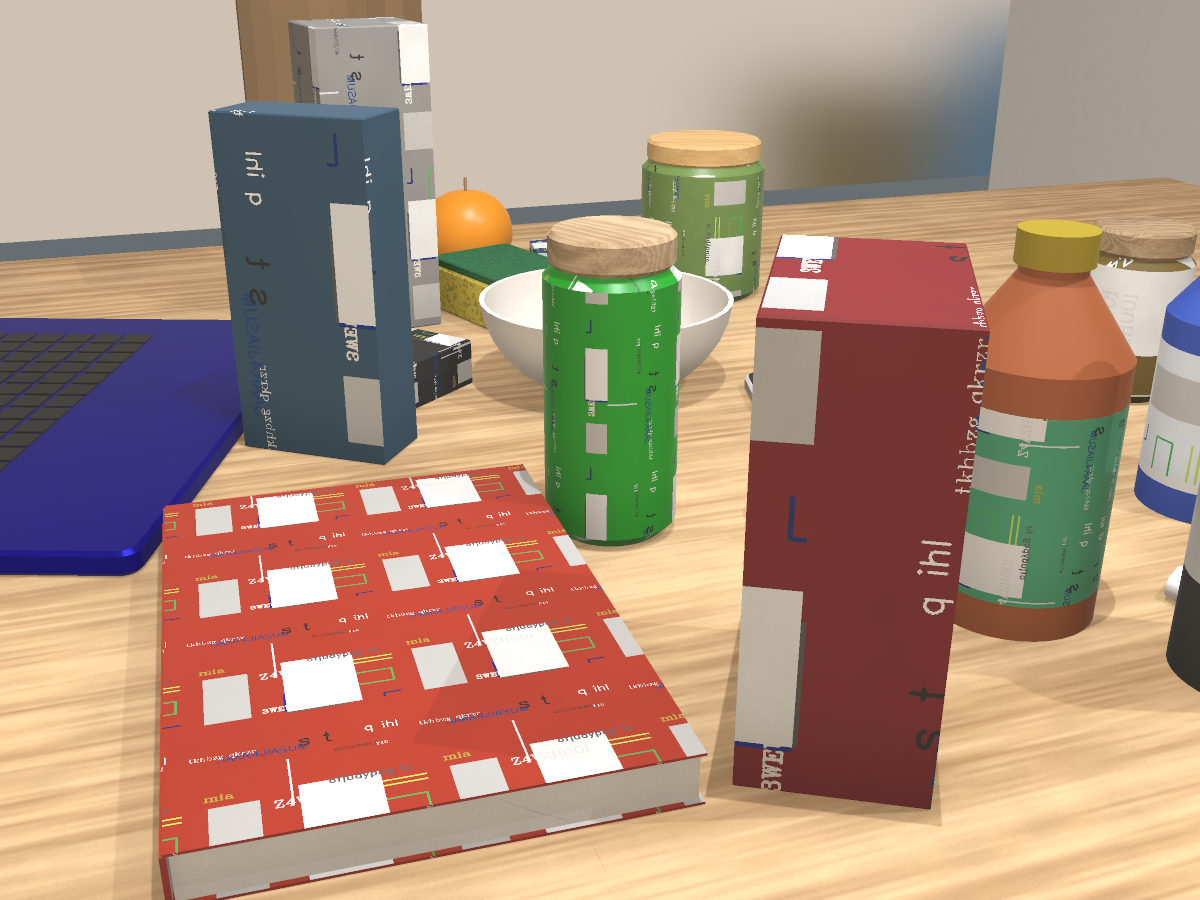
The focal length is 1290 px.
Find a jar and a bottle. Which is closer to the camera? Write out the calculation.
Jar: pixel (611, 377), depth ≈ 54.1 cm
Bottle: pixel (1045, 442), depth ≈ 47.2 cm
Comparison: 47.2 < 54.1
Answer: bottle
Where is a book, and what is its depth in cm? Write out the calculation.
Position in the image: (394, 684)
Opposite edges: (160, 706), (641, 650)
Size in the image = √((641 − 160)² + (706 − 650)²) = 484 px
Actual size ≈ 16.4 cm
Distance = focal length × actual size ÷ size in the image = 1290 × 16.4 ÷ 484 = 43.7 cm
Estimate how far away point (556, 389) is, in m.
0.556
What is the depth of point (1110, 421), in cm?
47.4
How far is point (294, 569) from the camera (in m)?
0.516
